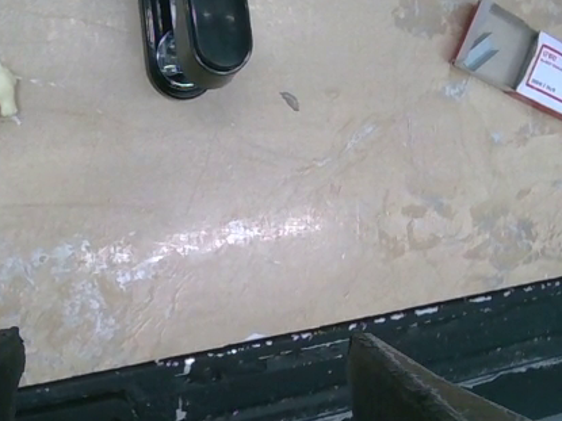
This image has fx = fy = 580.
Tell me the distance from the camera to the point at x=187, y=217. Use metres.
about 0.321 metres

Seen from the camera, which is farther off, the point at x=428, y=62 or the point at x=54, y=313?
the point at x=428, y=62

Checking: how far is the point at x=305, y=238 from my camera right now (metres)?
about 0.355 metres

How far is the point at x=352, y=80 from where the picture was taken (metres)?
about 0.347 metres

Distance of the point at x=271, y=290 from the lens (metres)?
about 0.353 metres

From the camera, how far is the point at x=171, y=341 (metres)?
about 0.331 metres

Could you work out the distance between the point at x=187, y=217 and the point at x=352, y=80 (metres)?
about 0.124 metres

